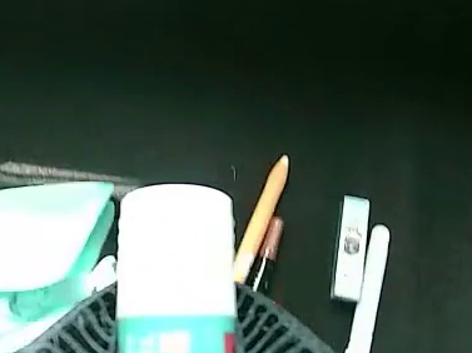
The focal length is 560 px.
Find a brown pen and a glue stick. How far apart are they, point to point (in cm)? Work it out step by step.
Brown pen: at (267, 245), depth ≈ 38.0 cm
Glue stick: at (173, 240), depth ≈ 10.9 cm
Gap across the image ≈ 4.6 cm
Depth gap = 38.0 - 10.9 = 27.1 cm
Distance = sqrt(gap across the image^2 + depth gap^2) = sqrt(4.6^2 + 27.1^2) = 27.5 cm
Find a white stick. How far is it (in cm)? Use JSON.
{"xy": [367, 302], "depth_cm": 36.5}
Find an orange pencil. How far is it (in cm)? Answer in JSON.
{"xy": [263, 215], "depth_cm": 38.5}
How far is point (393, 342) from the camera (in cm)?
35.5
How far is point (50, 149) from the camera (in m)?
0.407
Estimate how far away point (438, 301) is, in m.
0.364
